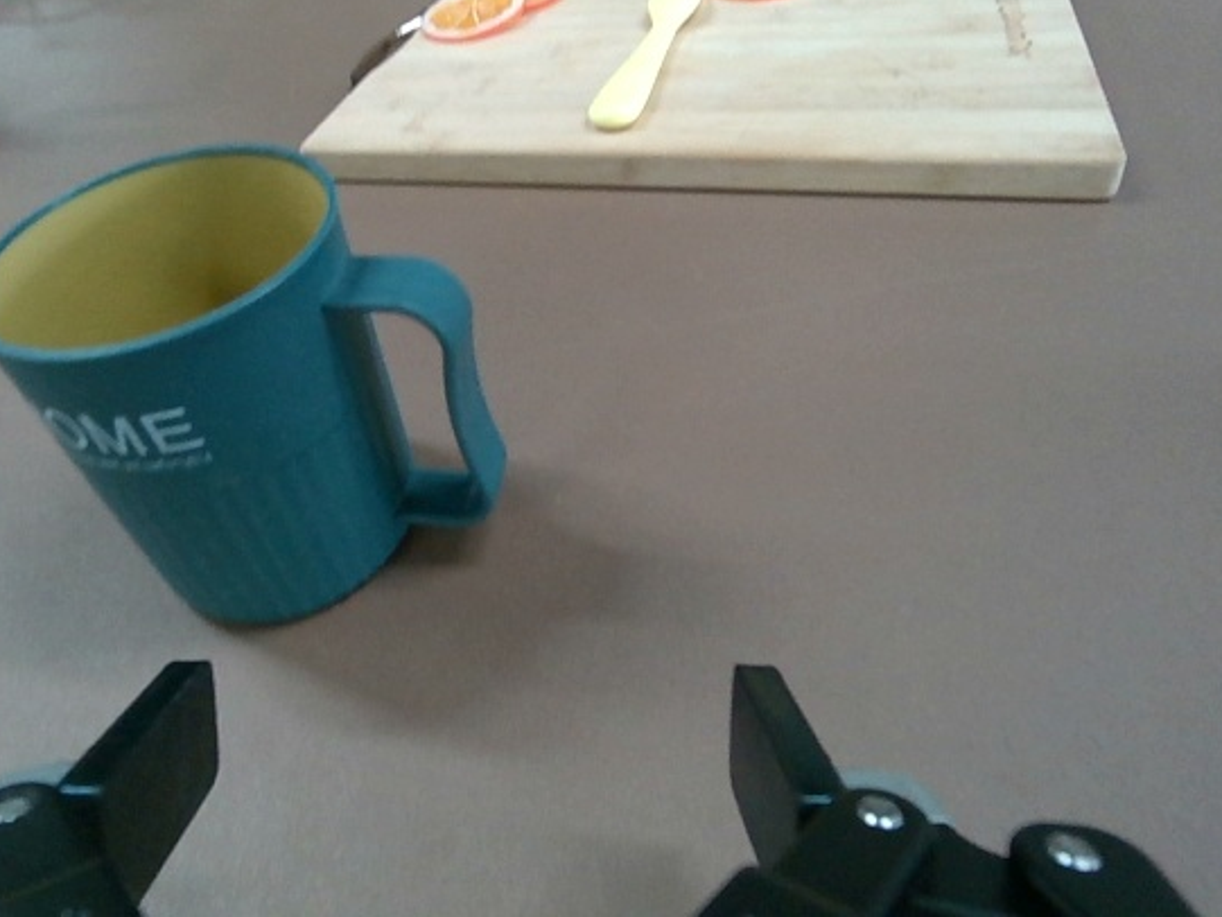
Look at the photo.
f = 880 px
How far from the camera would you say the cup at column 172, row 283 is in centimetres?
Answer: Its depth is about 23.7 cm.
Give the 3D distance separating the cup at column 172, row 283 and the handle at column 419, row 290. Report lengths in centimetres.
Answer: Somewhere around 8.9 cm.
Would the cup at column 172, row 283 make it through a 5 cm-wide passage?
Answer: no
